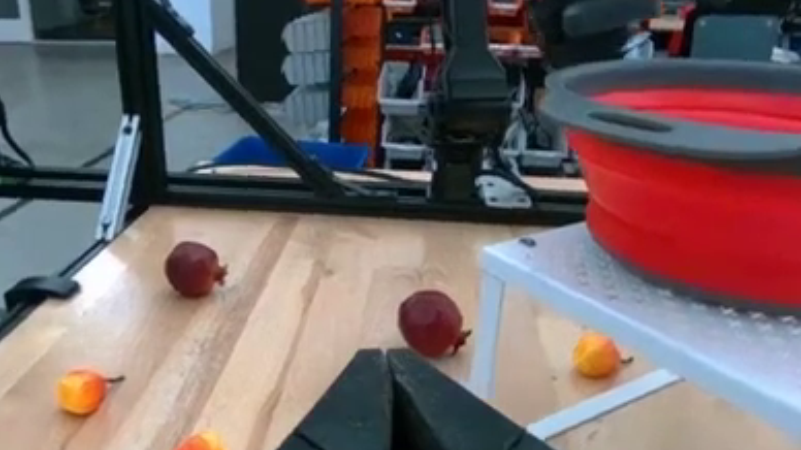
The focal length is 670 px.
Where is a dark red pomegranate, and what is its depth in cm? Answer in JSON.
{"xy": [197, 271], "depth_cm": 57.8}
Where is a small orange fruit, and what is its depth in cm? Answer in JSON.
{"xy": [81, 384], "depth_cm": 43.3}
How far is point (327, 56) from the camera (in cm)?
289.4
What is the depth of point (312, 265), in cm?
65.3
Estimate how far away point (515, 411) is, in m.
0.439
